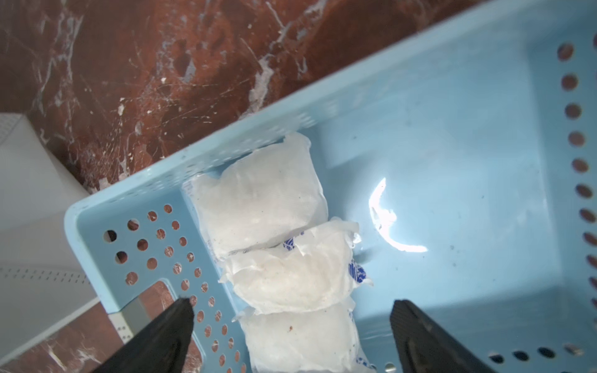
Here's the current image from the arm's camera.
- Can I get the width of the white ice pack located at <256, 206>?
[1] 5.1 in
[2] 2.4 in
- 2
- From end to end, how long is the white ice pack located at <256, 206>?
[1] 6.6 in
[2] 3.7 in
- 2
